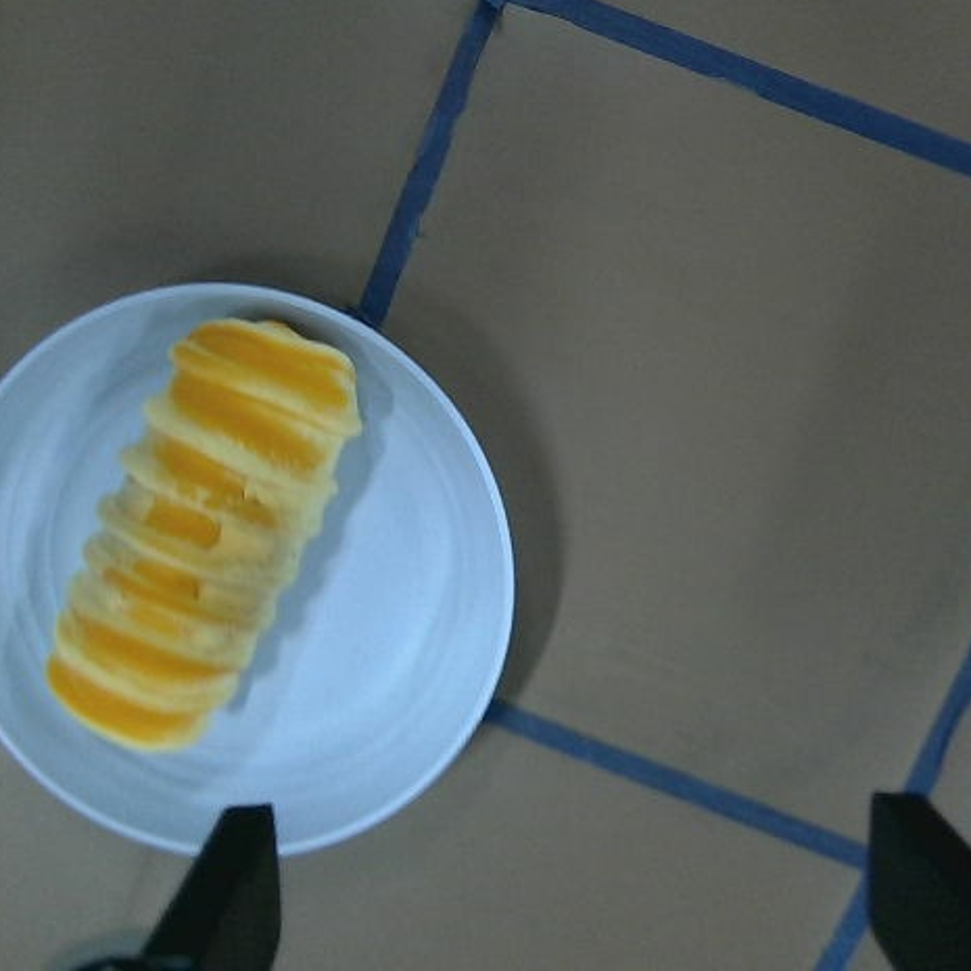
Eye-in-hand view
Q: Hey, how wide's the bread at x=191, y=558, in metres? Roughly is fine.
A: Roughly 0.06 metres.
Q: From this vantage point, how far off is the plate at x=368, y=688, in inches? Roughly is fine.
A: Approximately 14 inches.
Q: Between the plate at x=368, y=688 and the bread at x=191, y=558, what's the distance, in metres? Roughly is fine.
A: ~0.08 metres
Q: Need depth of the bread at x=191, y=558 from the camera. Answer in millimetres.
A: The depth is 303 millimetres.
